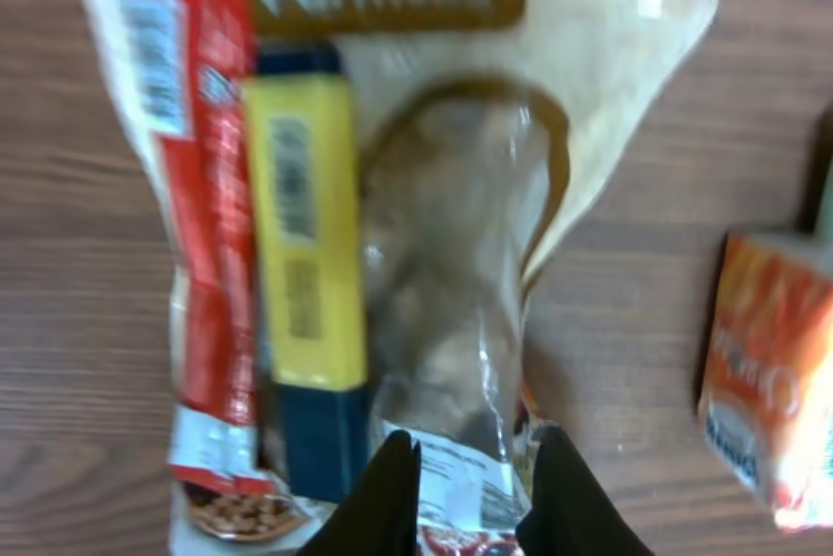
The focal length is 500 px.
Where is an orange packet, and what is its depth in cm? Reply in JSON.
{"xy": [813, 323], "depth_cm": 12.5}
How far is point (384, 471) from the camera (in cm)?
7.3
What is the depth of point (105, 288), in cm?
16.9
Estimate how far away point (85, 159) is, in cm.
15.5
